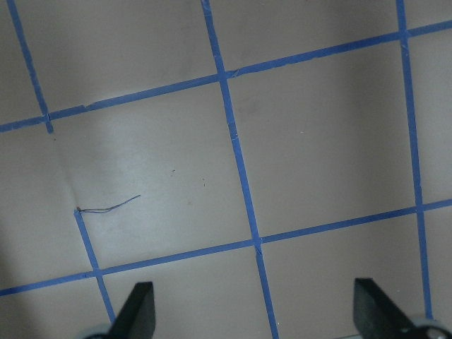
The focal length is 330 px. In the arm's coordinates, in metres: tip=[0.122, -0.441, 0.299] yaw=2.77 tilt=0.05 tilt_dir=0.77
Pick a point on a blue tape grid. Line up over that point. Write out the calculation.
Blue tape grid: pixel (404, 34)
Going straight down, the gripper lands at: (240, 176)
Error right in the image ≈ 0.213 m
Error up in the image ≈ 0.184 m
Image right, in the arm's axes = (cos(yaw), sin(yaw)) = (cos(2.77), sin(2.77)) = (-0.932, 0.363)
Image up, in the arm's axes = (-sin(yaw), cos(yaw)) = (-0.363, -0.932)
Move = error right * image right + error up * image up = 0.213 * (-0.932, 0.363) + 0.184 * (-0.363, -0.932) = (-0.265, -0.094) m
Goal = tip + move = (0.122, -0.441) + (-0.265, -0.094) = (-0.143, -0.535) m
Distance to move = sqrt((-0.265)^2 + (-0.094)^2) = 0.281 m
Lined up before the move (within 0.02 m)? 0.281 >= 0.02, so no
